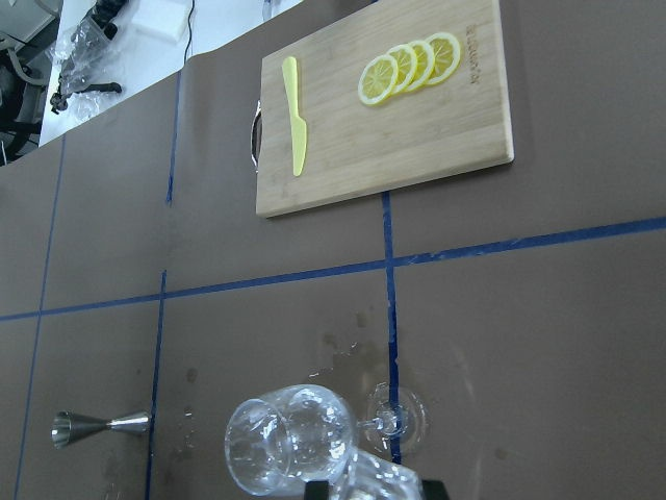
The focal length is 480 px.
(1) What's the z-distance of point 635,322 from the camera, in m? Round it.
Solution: roughly 0.38 m
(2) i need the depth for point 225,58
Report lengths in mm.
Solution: roughly 774 mm
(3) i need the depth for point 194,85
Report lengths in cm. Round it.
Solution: roughly 81 cm
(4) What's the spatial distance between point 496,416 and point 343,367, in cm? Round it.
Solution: roughly 17 cm
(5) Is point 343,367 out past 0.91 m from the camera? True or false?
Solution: false
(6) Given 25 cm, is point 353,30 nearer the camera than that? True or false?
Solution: false
